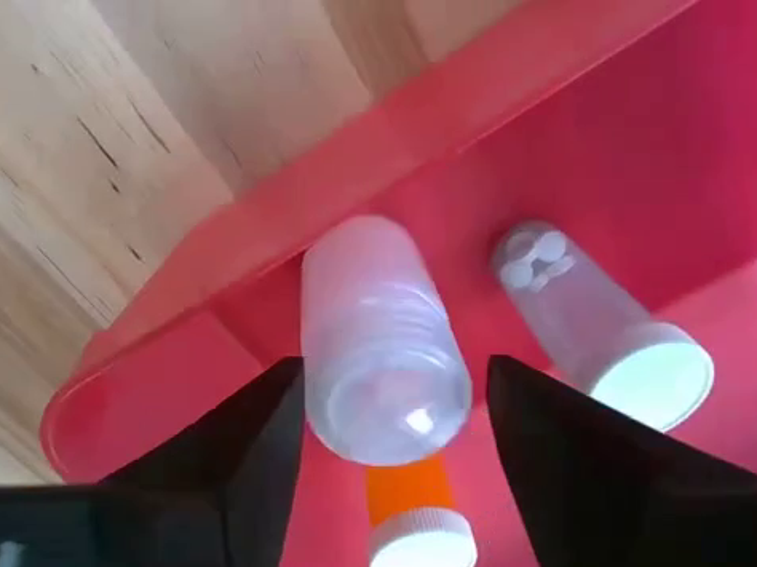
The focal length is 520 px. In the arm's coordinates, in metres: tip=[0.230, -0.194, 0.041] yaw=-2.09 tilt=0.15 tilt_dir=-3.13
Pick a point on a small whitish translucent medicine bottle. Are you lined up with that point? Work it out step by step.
Small whitish translucent medicine bottle: pixel (387, 382)
Spot straight below the gripper: (403, 375)
Offset right in the image: about -0.005 m
Offset up in the image: about 0.010 m
Image right, in the arm's axes = (cos(yaw), sin(yaw)) = (cos(-2.09), sin(-2.09)) = (-0.496, -0.868)
Image up, in the arm's axes = (-sin(yaw), cos(yaw)) = (0.868, -0.496)
Move = offset right * image right + offset up * image up = -0.005 * (-0.496, -0.868) + 0.010 * (0.868, -0.496) = (0.011, -0.001) m
Target = tip + move = (0.230, -0.194) + (0.011, -0.001) = (0.241, -0.195) m
Length of the move = sqrt(0.011^2 + (-0.001)^2) = 0.011 m
Lined up (within 0.02 m)? 0.011 < 0.02, so yes
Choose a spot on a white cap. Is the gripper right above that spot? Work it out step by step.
White cap: pixel (647, 377)
Spot straight below the gripper: (403, 375)
Offset right in the image: about 0.049 m
Offset up in the image: about 0.003 m
Image right, in the arm's axes = (cos(yaw), sin(yaw)) = (cos(-2.09), sin(-2.09)) = (-0.496, -0.868)
Image up, in the arm's axes = (-sin(yaw), cos(yaw)) = (0.868, -0.496)
Move = offset right * image right + offset up * image up = 0.049 * (-0.496, -0.868) + 0.003 * (0.868, -0.496) = (-0.022, -0.044) m
Target = tip + move = (0.230, -0.194) + (-0.022, -0.044) = (0.208, -0.238) m
Length of the move = sqrt((-0.022)^2 + (-0.044)^2) = 0.049 m
Lined up (within 0.02 m)? 0.049 >= 0.02, so no
